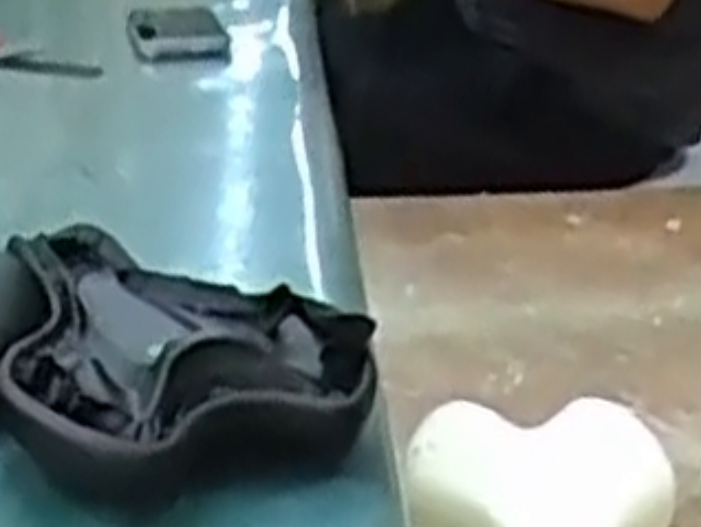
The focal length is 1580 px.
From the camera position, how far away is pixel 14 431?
0.645 meters

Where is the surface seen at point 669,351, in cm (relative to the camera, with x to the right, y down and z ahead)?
(24.9, 7.0, 124.7)

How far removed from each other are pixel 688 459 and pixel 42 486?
547 millimetres

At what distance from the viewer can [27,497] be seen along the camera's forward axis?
63.1cm

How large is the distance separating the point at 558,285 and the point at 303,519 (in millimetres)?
832

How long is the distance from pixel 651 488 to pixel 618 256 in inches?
22.57

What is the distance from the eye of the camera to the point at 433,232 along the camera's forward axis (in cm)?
151.1

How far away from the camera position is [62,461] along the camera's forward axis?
622 mm

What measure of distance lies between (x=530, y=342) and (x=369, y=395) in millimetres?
579

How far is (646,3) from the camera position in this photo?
6.762ft

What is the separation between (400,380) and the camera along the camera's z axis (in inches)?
45.41

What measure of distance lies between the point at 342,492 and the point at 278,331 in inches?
3.74

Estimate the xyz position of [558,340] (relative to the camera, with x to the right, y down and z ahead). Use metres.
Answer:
(0.161, 0.060, 1.226)

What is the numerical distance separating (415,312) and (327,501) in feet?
2.395

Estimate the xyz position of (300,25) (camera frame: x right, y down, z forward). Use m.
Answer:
(-0.056, -0.267, 1.788)

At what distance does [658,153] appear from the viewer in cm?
179.3

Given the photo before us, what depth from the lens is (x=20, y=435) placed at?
639 millimetres

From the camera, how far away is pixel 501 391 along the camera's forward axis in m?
1.178
